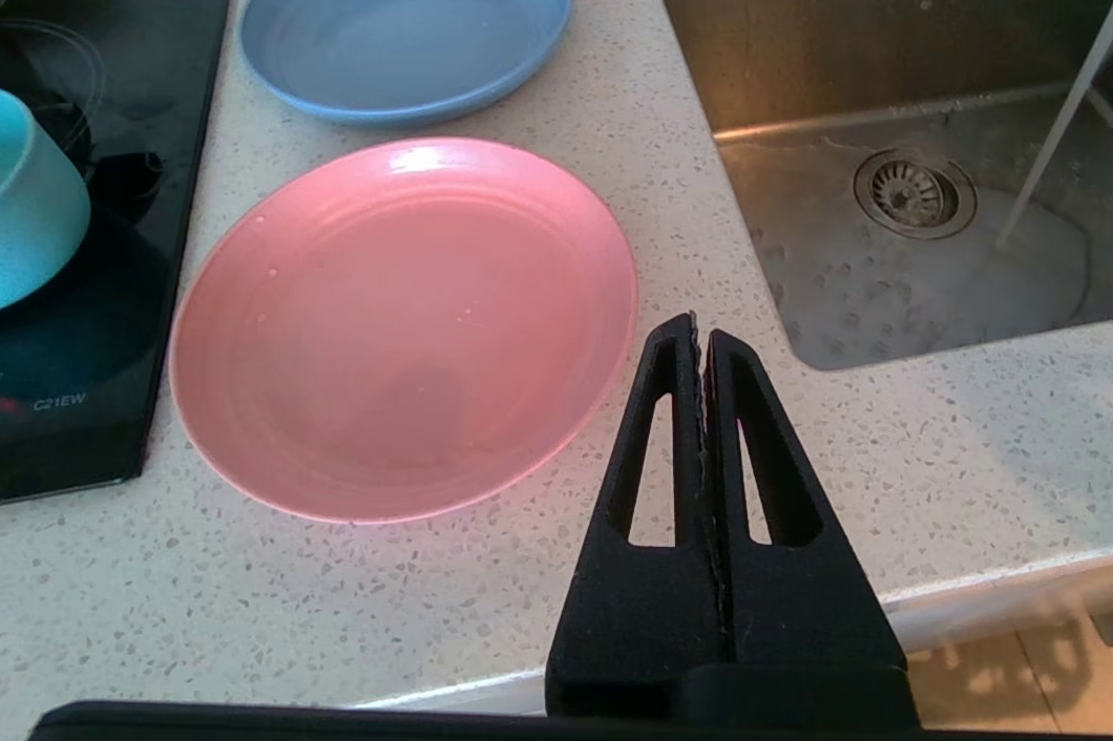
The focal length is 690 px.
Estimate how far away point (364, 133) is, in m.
0.38
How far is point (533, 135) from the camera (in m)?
0.39
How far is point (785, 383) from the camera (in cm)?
30.6
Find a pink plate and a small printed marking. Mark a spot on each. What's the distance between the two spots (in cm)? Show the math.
Pink plate: pixel (406, 321), depth ≈ 31.7 cm
Small printed marking: pixel (58, 403), depth ≈ 29.9 cm
Difference across the image ≈ 15.4 cm
Depth difference = 31.7 - 29.9 = 1.8 cm
Distance = √(difference across the image² + depth difference²) = √(15.4² + 1.8²) = 15.5 cm
